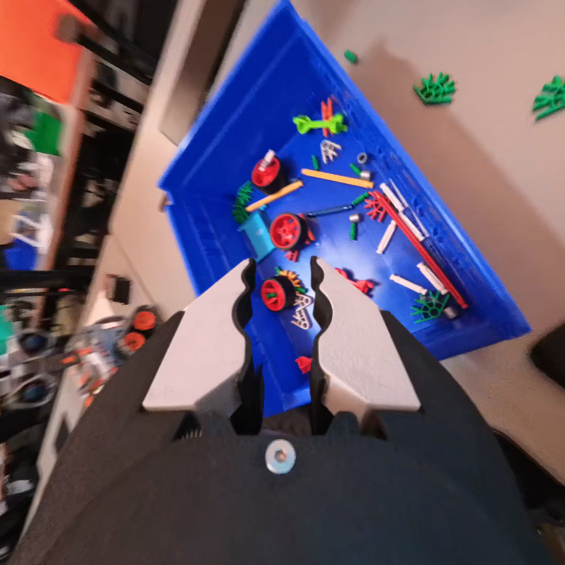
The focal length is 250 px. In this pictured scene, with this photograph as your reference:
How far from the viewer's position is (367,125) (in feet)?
0.586

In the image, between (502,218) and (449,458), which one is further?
(502,218)

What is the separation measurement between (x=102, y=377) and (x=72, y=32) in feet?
4.344

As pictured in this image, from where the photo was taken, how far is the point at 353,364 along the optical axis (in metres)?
0.072

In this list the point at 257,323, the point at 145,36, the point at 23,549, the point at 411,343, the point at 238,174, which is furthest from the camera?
the point at 145,36

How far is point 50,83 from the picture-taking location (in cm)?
116.9

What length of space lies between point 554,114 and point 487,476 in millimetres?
259

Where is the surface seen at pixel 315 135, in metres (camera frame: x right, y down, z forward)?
(0.038, -0.170, 0.287)

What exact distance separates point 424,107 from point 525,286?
17.6 centimetres

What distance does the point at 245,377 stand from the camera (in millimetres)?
71

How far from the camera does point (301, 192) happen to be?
0.298 meters

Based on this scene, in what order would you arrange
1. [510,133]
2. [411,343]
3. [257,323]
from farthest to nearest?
[257,323], [510,133], [411,343]

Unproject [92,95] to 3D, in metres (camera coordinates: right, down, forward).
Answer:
(-1.195, -1.172, 1.567)

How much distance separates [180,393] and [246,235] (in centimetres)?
29.8

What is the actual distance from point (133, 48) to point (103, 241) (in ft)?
4.897

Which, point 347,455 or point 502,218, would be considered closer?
point 347,455

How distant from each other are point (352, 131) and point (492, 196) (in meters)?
0.144

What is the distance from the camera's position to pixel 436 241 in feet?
0.624

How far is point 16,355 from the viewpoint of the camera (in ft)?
1.108

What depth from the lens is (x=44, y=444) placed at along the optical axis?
1.003m

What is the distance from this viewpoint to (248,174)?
32.7 cm

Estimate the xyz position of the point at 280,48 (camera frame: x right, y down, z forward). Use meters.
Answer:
(-0.002, -0.205, 0.218)

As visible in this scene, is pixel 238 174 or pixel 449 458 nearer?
pixel 449 458
